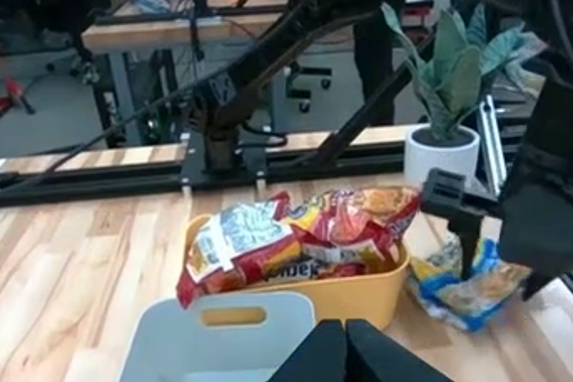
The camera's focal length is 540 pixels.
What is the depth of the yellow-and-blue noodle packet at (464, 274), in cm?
54.0
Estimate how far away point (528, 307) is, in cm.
55.0
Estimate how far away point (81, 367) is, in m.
0.52
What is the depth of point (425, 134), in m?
0.76
